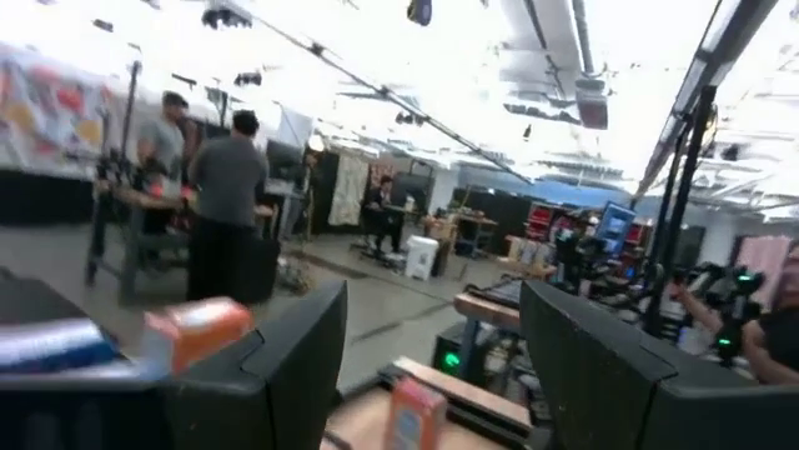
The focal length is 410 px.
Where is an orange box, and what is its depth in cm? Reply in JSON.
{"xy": [417, 416], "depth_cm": 57.6}
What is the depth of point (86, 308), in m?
2.756
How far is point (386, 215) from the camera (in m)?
6.326
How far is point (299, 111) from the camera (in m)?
5.551
